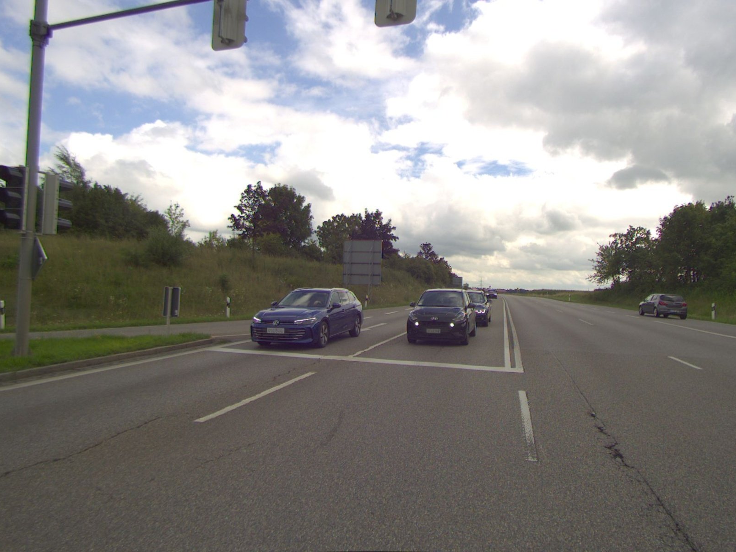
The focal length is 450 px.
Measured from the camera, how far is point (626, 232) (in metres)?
58.7

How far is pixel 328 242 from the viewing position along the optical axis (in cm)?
5995

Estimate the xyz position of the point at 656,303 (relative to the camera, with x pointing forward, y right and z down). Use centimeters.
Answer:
(2760, 1779, 161)

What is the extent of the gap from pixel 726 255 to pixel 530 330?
124 feet

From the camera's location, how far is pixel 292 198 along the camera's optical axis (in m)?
50.7

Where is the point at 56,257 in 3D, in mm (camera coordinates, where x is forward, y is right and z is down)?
(23803, -16119, -928)

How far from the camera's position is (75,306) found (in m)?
21.2

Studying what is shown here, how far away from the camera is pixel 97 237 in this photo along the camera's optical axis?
28.6 m

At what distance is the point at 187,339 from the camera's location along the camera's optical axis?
1147 centimetres

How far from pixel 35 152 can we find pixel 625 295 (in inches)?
2410

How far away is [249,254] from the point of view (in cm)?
3516

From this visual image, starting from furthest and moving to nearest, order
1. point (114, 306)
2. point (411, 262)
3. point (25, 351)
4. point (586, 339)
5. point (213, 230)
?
point (411, 262), point (213, 230), point (114, 306), point (586, 339), point (25, 351)

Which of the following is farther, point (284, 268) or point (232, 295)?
point (284, 268)

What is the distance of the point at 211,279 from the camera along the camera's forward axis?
28.0 meters

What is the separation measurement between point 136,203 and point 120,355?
101 ft

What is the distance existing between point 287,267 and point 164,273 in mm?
11543

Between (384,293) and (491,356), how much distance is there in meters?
37.7

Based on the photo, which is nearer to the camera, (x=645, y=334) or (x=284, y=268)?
(x=645, y=334)

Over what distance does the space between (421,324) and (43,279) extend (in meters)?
19.5

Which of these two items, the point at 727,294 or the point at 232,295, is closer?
the point at 232,295

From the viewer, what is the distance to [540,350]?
411 inches

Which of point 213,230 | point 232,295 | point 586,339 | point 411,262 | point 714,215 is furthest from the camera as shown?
point 411,262

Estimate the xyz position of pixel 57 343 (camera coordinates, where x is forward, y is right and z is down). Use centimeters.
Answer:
(914, -619, 130)
